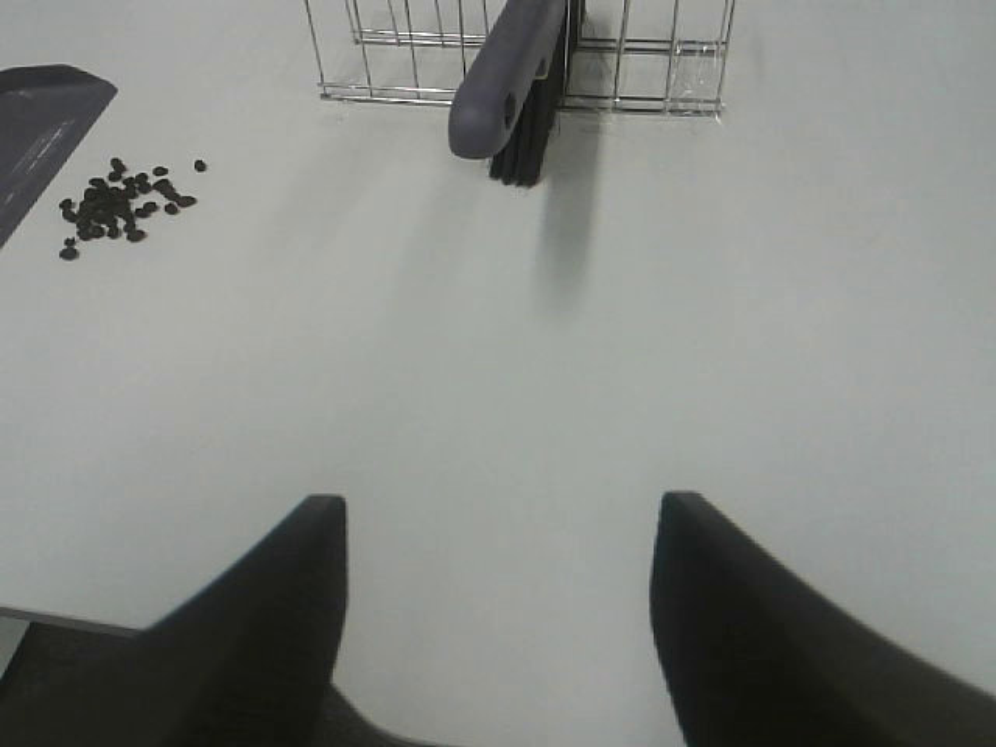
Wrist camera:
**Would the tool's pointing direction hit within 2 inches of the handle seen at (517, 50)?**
no

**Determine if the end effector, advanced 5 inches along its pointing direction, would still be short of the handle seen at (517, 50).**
yes

